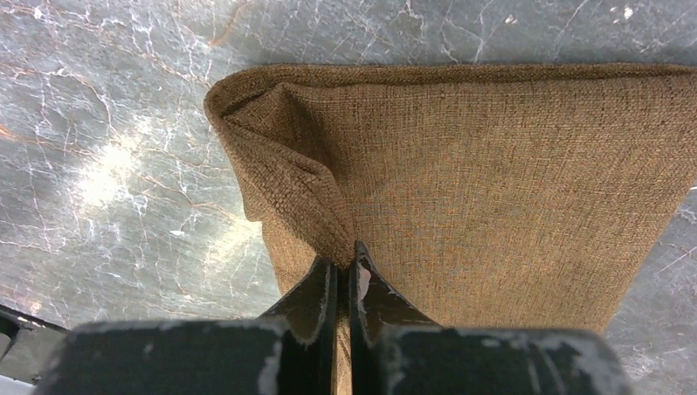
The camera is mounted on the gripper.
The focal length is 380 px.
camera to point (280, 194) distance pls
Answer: ~0.125 meters.
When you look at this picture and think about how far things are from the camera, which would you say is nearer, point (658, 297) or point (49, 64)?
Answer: Point (49, 64).
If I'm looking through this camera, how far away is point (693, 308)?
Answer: ~0.205 meters.
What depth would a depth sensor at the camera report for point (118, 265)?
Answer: ~0.218 meters.
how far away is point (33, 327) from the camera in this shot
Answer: ~0.274 meters.
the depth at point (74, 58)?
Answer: ~0.139 meters.
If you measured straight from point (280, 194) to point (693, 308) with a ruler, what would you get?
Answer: ~0.235 meters.
